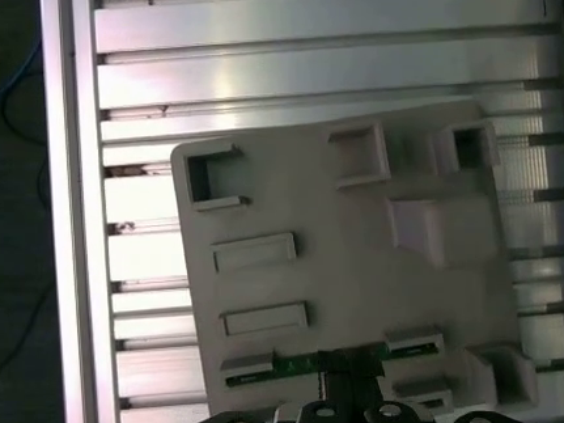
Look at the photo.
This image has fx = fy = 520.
**Tell me which of the spot at pixel <541, 75> and the spot at pixel <7, 284> sits nearer to the lens.
A) the spot at pixel <7, 284>
B) the spot at pixel <541, 75>**
B) the spot at pixel <541, 75>

**Could you estimate how far the spot at pixel <514, 123> is from the camera?
A) 35.0 centimeters
B) 52.9 centimeters**
A) 35.0 centimeters

**Any idea how far the spot at pixel <457, 28> is from the spot at pixel <514, 123>?
A) 32.9 centimeters
B) 67.3 centimeters
C) 7.9 centimeters
D) 16.1 centimeters**
C) 7.9 centimeters

